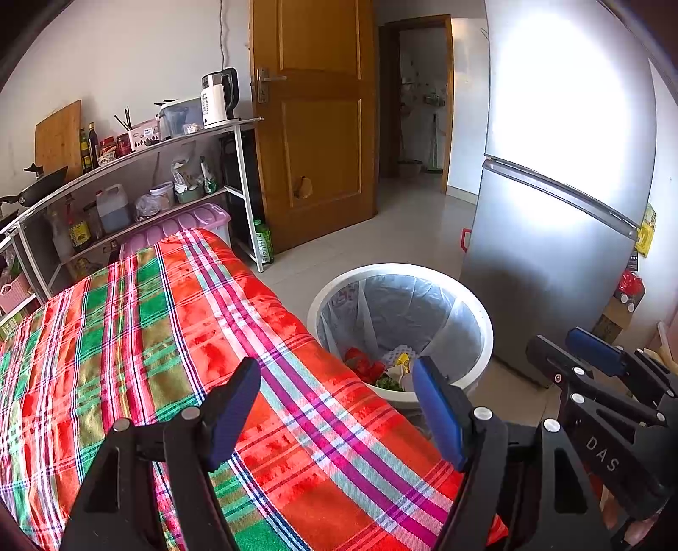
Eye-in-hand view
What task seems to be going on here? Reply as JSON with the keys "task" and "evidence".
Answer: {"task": "unclear", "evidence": "open, empty gripper jaws near a table and a trash bin"}
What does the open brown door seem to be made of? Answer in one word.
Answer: Wood
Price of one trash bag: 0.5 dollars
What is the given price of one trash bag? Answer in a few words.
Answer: 0.5 dollars
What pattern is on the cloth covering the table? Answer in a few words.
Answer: A multicolored plaid pattern
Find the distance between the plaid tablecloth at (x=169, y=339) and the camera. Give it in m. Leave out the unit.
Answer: 0.233
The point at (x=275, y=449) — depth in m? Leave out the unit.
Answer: 0.153
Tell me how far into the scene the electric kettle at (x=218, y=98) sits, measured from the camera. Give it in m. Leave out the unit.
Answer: 0.695
